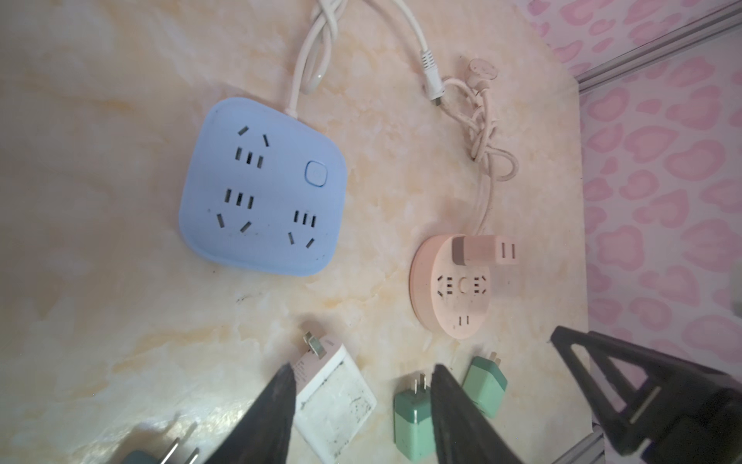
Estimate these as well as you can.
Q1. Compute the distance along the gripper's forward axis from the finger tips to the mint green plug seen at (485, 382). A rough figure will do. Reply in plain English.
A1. Looking down the gripper's axis, the fingertips are behind the mint green plug seen at (485, 382) by 123 mm.

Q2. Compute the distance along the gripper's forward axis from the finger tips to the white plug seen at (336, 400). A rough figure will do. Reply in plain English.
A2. Looking down the gripper's axis, the fingertips are behind the white plug seen at (336, 400) by 48 mm.

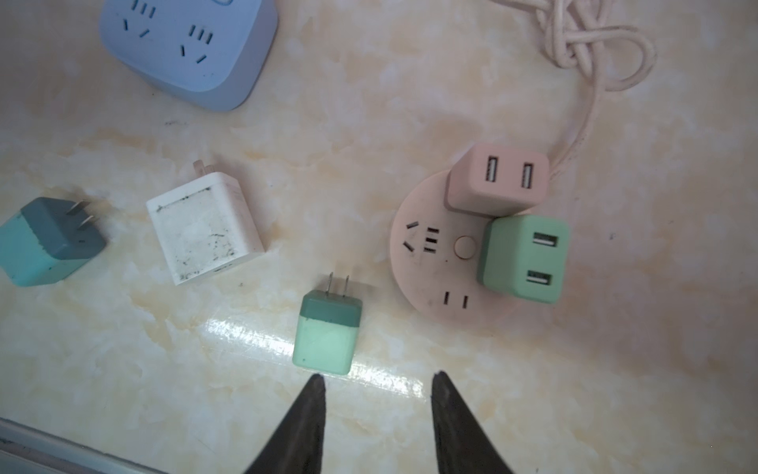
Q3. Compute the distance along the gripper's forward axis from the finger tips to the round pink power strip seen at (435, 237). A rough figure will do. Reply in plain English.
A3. Looking down the gripper's axis, the fingertips are behind the round pink power strip seen at (435, 237) by 97 mm.

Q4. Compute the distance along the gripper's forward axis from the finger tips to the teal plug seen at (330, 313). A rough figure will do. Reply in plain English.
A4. Looking down the gripper's axis, the fingertips are behind the teal plug seen at (330, 313) by 74 mm.

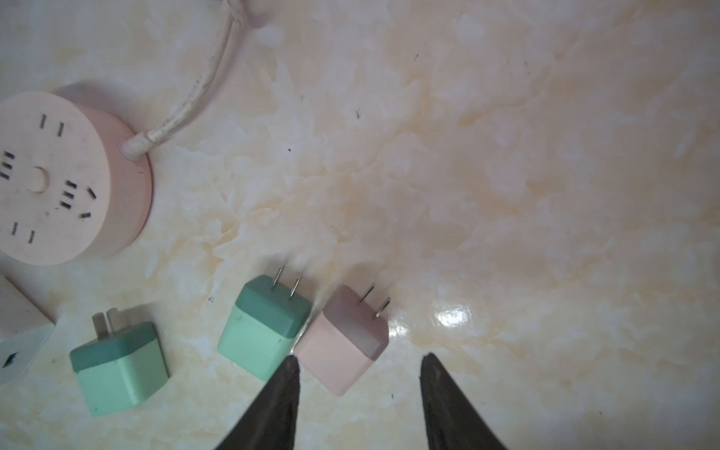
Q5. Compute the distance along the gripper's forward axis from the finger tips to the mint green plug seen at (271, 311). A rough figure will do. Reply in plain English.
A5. Looking down the gripper's axis, the fingertips are behind the mint green plug seen at (271, 311) by 49 mm.

